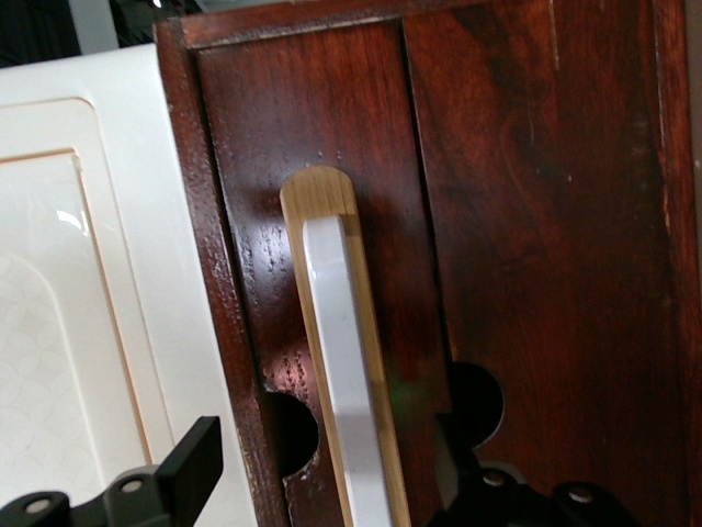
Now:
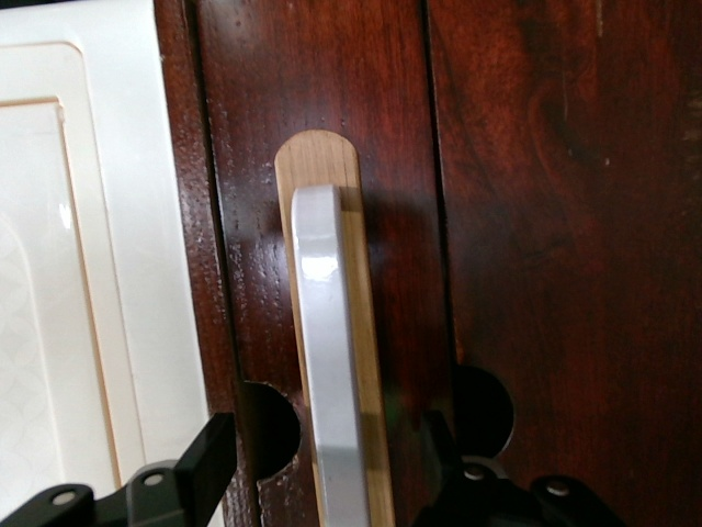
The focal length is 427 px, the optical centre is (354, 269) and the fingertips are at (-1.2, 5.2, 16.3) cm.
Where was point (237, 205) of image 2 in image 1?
[248, 235]
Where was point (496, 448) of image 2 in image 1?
[489, 429]
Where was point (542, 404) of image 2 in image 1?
[527, 390]
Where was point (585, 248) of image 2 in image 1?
[555, 253]
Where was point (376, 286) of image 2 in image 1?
[377, 297]
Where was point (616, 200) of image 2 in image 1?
[579, 210]
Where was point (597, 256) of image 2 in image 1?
[565, 259]
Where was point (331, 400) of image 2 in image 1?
[350, 405]
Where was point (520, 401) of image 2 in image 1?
[508, 389]
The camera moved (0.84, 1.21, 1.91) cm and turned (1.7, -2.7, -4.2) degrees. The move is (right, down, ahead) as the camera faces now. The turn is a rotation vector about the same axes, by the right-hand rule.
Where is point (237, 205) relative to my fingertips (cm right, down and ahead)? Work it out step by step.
In image 1: (248, 235)
Lens distortion: small
Without the rotation = (248, 235) rotated by (-1.7, 2.7, 4.2) degrees = (272, 241)
Shift in y = 241 - 205 = 36 px
Pixels from centre = 241 - 269 = -28 px
Depth = (focal length · move down - pixels from centre · move ahead) / shift = (427 · 1.21 - (-28) · 1.91) / 36 = (516.67 - (-53.48)) / 36 = 570.15 / 36 = 15.8 cm
Right of the camera = (x - centre x) · depth / focal length = (237 - 354) · 15.8 / 427 = -4.3 cm
Down from the camera = (y - centre y) · depth / focal length = (205 - 269) · 15.8 / 427 = -2.4 cm
From the fingertips = (right, down, depth) - fingertips = (-4.3, -2.4, 15.8) - (-1.2, 5.2, 16.3) = (-3.1, -7.6, -0.5) cm
Between the fingers? no
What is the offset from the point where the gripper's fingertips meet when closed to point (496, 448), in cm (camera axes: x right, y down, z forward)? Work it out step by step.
In image 1: (489, 429)
Lens distortion: small
Without the rotation = (489, 429) rotated by (-1.7, 2.7, 4.2) degrees = (500, 457)
Shift in y = 457 - 448 = 9 px, too small to triangulate
Estimated depth ≈ 15.8 cm
Right of the camera = (x - centre x) · depth / focal length = (496 - 354) · 15.8 / 427 = 5.3 cm
Down from the camera = (y - centre y) · depth / focal length = (448 - 269) · 15.8 / 427 = 6.6 cm
From the fingertips = (right, down, depth) - fingertips = (5.3, 6.6, 15.8) - (-1.2, 5.2, 16.3) = (6.5, 1.4, -0.5) cm
Between the fingers? no
